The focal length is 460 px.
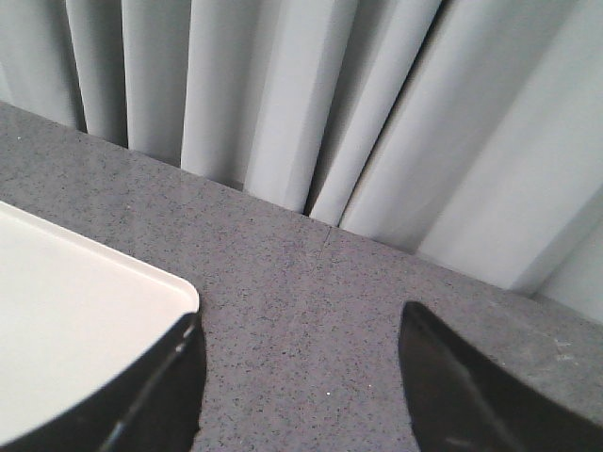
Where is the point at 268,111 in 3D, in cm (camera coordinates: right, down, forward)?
(-3.8, -12.9, 57.8)

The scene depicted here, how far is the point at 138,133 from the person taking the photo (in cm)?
66.8

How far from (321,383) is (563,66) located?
1.308ft

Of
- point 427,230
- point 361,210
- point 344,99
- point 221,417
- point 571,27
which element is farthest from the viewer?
point 427,230

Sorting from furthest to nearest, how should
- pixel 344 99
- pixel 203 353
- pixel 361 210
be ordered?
pixel 361 210, pixel 344 99, pixel 203 353

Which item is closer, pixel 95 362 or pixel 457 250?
pixel 95 362

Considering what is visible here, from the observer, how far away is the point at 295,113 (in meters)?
0.548

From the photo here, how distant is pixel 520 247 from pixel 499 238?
0.026 m

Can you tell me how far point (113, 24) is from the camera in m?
0.598

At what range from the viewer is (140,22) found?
22.12 inches

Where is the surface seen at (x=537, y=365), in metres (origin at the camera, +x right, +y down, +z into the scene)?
(0.270, 0.170, 0.530)

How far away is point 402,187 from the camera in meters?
0.579

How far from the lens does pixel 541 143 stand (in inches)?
20.11

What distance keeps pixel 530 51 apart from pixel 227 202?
15.50 inches

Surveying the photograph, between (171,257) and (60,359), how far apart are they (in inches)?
6.11

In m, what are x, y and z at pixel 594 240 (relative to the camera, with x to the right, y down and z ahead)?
(0.368, 0.031, 0.581)

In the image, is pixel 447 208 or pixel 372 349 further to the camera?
pixel 447 208

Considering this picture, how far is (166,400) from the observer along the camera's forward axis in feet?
0.269

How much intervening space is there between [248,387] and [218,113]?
0.340m

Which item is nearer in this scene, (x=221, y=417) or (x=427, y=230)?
(x=221, y=417)

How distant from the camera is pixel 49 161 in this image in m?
0.614

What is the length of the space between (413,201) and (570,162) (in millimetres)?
180

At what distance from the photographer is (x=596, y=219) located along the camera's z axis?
21.36 inches
